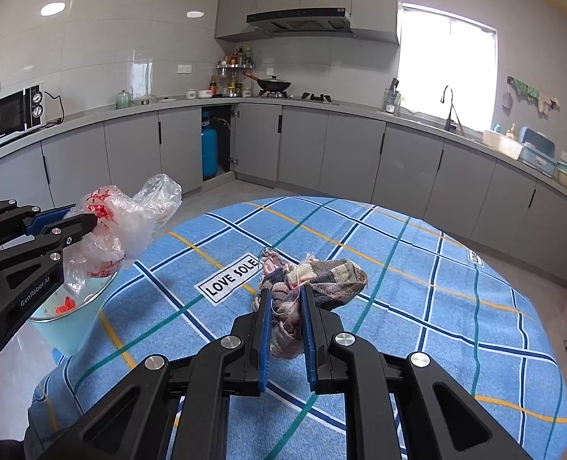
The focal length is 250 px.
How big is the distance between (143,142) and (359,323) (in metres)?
1.564

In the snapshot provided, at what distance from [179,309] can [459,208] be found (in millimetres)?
1873

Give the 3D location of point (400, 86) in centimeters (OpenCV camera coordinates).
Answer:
(104.5, -128.2, 175.7)

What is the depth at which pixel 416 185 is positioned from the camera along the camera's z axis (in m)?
1.576

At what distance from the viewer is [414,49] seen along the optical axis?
1532 millimetres

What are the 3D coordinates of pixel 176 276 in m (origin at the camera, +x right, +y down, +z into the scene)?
(-0.129, 0.056, 0.276)

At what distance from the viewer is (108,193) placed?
0.507 ft

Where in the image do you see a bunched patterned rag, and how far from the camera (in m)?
(331, 280), 0.133 m

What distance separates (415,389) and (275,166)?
2112 millimetres

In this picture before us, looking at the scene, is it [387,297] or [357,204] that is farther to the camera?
[357,204]

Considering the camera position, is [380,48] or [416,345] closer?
[416,345]

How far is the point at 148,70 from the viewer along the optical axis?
155.3cm

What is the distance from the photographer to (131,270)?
270 millimetres

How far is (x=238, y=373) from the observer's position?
0.216ft

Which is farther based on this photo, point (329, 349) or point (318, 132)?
point (318, 132)

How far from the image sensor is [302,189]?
81.00 inches

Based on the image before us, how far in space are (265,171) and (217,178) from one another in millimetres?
433

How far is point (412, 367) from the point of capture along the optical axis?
60 mm

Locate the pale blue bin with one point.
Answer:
(65, 330)
